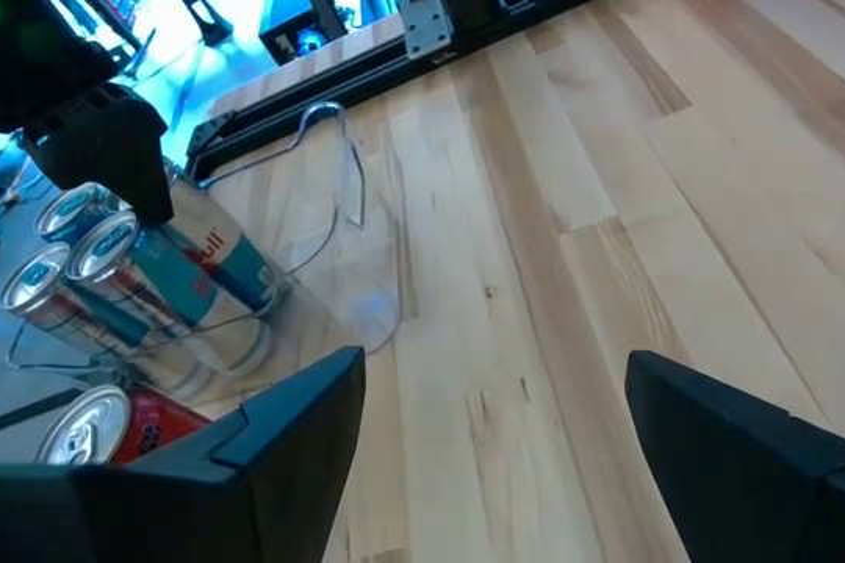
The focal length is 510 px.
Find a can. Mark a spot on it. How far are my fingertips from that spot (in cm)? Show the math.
Where the fingertips would meet: at (499, 375), depth ~ 11.0 cm
Can: at (129, 266), depth ~ 29.9 cm
Ahead = object depth - fingertip depth = 29.9 - 11.0 = 18.9 cm
Right of the fingertips ~ -20.3 cm
Down from the fingertips ~ -3.1 cm
Straight-line distance = sqrt(ahead**2 + right**2 + down**2) = sqrt(18.9**2 + (-20.3)**2 + (-3.1)**2) = 27.9 cm
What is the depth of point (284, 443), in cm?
6.7
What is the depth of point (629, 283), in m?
0.320
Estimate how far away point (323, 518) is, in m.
0.084
